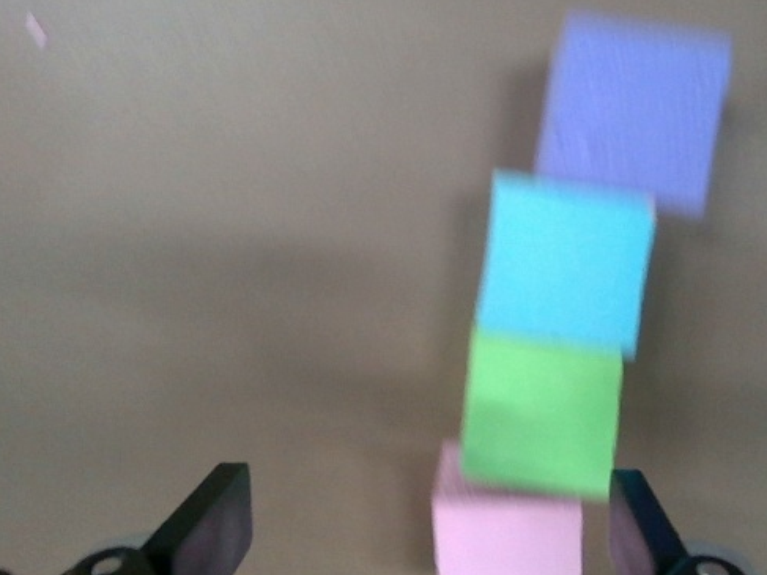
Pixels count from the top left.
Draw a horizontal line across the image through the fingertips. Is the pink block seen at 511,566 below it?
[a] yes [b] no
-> a
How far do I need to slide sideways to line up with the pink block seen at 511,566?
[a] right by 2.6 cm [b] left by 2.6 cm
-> a
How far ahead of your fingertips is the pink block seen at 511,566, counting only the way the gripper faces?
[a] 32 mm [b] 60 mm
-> b
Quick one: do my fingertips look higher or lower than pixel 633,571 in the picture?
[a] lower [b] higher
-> b
